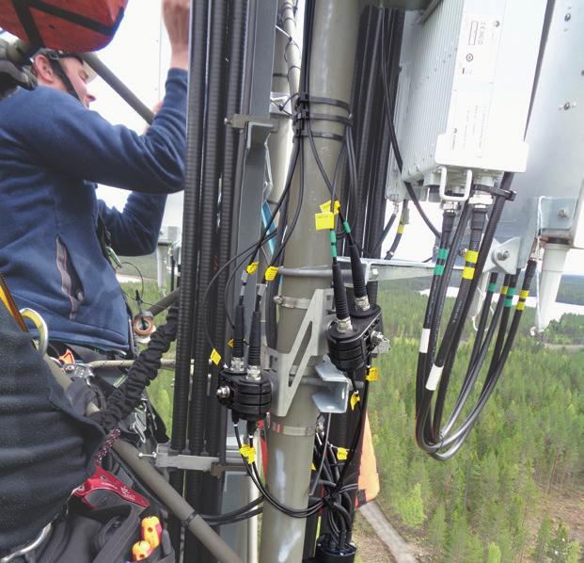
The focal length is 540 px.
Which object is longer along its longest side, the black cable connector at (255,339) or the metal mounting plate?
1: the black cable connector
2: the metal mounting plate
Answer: 2
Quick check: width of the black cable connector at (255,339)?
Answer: 0.020 m.
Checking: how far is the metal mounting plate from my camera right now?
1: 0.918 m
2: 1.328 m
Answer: 1
